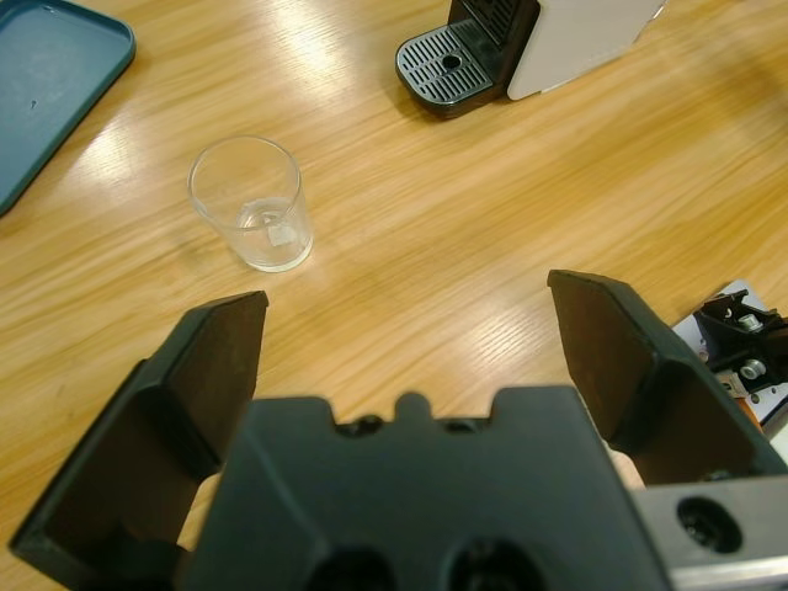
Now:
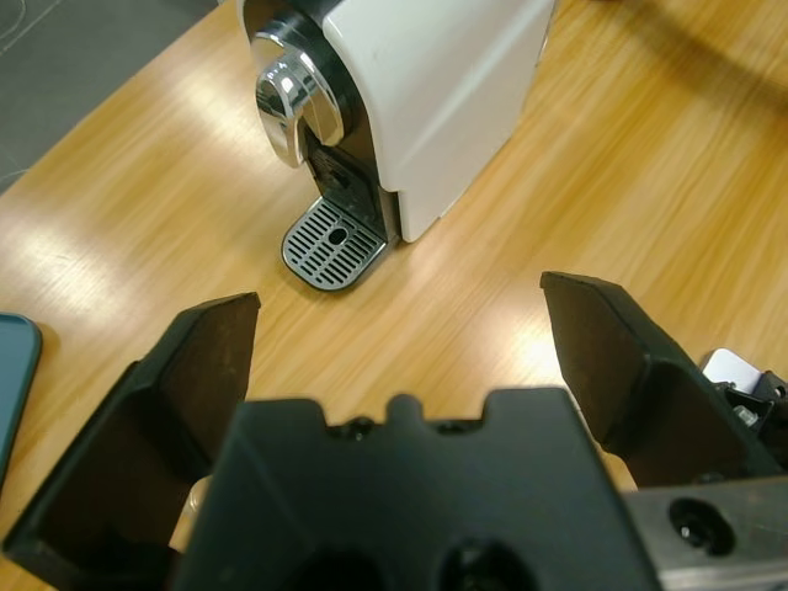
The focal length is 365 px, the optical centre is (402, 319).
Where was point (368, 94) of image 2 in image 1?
out of view
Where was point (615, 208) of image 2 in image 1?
[688, 146]
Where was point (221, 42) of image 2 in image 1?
out of view
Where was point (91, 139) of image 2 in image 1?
out of view
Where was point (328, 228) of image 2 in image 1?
[445, 52]
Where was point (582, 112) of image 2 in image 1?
[684, 65]
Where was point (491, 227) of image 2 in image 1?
[582, 118]
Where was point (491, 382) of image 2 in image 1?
[543, 238]
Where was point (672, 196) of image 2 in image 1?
[736, 157]
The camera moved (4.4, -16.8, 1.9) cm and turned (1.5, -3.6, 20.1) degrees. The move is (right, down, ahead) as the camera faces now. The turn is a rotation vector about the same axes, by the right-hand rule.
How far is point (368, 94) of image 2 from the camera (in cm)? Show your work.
Same point in image 1: out of view, so can't triangulate
Depth by eye: about 18.1 cm
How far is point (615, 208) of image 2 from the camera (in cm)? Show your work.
Same point in image 1: (688, 146)
Lens distortion: small
Without the rotation = (688, 146) rotated by (-1.5, 3.6, -20.1) degrees = (642, 56)
Disparity in y = 56 - 208 = -152 px
Pixels from centre = 56 - 319 = -263 px
Depth = (focal length * move down - pixels from centre * move ahead) / disparity = (365 * (-16.8) - (-263) * 1.9) / (-152) = (-6132 - (-499.7)) / (-152) = -5632.3 / (-152) = 37.1 cm
